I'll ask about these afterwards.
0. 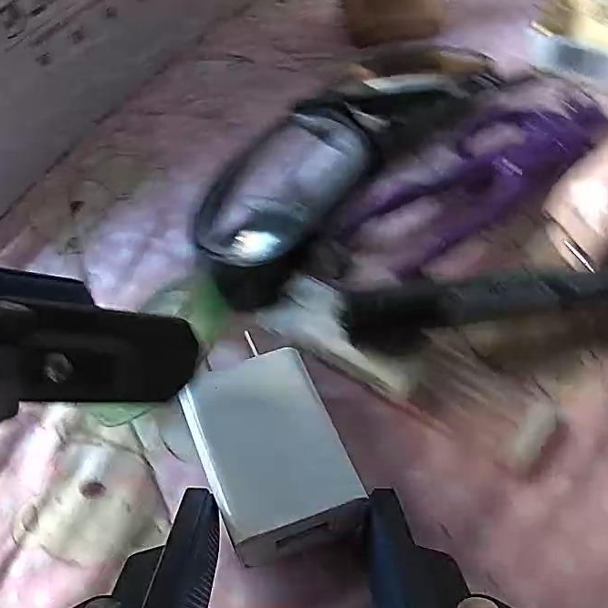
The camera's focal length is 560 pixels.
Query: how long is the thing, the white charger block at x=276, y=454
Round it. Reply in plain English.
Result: Roughly 5 centimetres at its longest.
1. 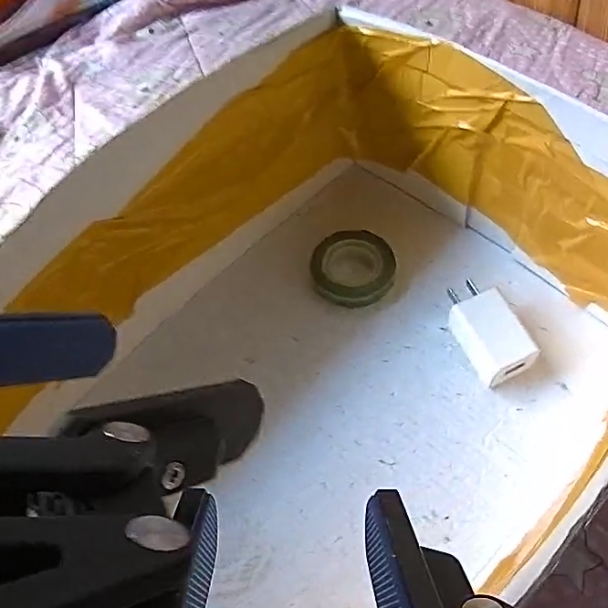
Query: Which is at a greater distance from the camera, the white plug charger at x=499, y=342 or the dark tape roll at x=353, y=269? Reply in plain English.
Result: The dark tape roll, I'd say.
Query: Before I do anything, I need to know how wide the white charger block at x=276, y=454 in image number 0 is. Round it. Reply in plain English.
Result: Looks like 3 centimetres.
